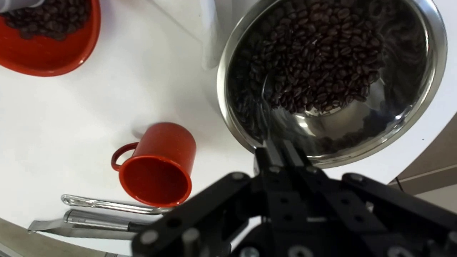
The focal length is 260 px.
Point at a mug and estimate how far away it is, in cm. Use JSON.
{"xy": [169, 140], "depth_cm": 33.0}
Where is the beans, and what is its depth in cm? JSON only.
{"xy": [321, 57], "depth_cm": 28.0}
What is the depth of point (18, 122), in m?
0.387
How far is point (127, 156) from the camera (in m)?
0.409
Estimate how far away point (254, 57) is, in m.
0.281
